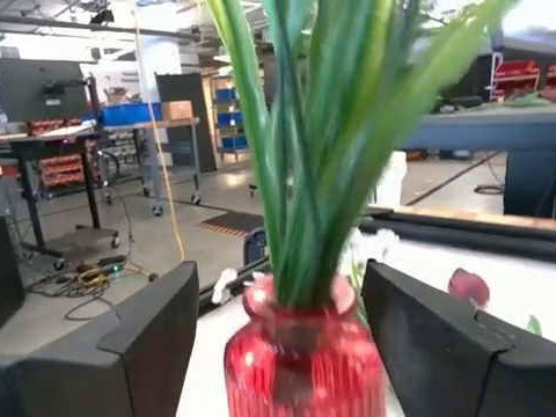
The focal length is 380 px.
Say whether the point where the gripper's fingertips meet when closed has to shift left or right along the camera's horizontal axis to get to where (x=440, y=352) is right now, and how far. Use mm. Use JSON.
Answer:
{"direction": "right", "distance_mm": 29}

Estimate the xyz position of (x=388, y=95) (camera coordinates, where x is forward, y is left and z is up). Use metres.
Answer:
(0.083, -0.024, 0.024)

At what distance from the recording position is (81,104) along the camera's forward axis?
9.253 feet

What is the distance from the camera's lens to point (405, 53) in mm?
81

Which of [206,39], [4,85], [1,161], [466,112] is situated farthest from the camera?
[206,39]

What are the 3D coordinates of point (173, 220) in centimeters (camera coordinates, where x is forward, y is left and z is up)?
(360.4, 103.2, -11.9)

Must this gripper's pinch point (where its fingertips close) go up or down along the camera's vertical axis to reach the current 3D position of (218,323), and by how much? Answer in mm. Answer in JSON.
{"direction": "down", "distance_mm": 85}

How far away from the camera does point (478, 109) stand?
81.3cm

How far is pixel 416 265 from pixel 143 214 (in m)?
3.766

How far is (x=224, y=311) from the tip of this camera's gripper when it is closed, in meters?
0.268

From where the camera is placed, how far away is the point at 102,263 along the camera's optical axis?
8.590ft

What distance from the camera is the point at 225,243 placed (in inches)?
115.12

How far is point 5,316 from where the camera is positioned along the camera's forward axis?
1897 mm

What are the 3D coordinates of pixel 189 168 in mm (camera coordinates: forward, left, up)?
(4145, 1000, 447)

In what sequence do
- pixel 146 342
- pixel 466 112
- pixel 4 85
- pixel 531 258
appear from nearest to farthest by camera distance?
pixel 146 342, pixel 531 258, pixel 466 112, pixel 4 85

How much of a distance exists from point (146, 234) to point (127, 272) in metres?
0.816

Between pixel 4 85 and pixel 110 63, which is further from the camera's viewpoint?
pixel 110 63

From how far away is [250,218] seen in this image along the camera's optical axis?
3.515 m

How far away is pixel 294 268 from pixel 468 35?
0.064 m

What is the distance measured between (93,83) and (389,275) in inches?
127.53

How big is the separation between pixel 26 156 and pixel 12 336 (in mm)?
1321

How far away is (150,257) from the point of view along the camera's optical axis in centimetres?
275.8

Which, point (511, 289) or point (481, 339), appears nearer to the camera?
point (481, 339)

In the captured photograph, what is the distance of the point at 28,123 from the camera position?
2.636 meters

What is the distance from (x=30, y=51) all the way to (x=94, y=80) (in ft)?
9.140

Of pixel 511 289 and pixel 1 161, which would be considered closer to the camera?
pixel 511 289

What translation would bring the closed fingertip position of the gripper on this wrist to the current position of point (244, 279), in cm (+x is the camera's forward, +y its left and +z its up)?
(28.1, 3.7, -5.4)
